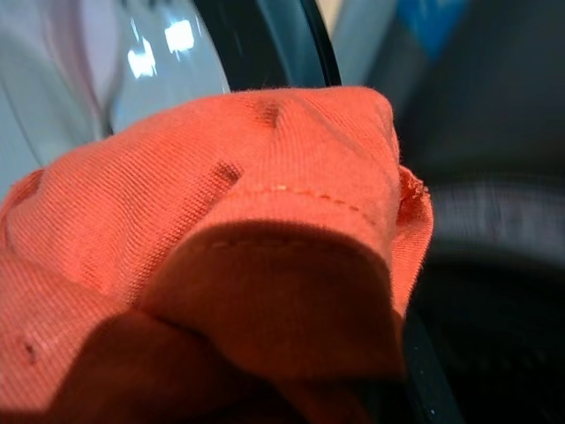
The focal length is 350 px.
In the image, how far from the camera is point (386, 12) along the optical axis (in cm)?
20.3

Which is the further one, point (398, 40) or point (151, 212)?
point (398, 40)

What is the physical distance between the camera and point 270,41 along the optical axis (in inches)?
7.39

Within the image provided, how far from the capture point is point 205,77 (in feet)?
0.74

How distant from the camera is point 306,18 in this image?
0.630ft

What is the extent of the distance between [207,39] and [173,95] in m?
0.05

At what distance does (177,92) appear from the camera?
0.24 metres

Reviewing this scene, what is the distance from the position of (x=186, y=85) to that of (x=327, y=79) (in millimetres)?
97

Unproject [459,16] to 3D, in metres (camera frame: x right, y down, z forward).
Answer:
(0.083, -0.090, 0.159)

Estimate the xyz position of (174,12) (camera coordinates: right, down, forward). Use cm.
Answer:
(-6.8, -12.5, 21.8)

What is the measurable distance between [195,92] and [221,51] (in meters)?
0.03

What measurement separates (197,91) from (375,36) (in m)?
0.12

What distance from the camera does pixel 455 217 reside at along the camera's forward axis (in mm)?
170

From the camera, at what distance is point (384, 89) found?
21.5 centimetres

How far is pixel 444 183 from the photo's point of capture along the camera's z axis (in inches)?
6.90

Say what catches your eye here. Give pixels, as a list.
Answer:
- stitched hem (291,244)

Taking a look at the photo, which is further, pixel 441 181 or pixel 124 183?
pixel 441 181
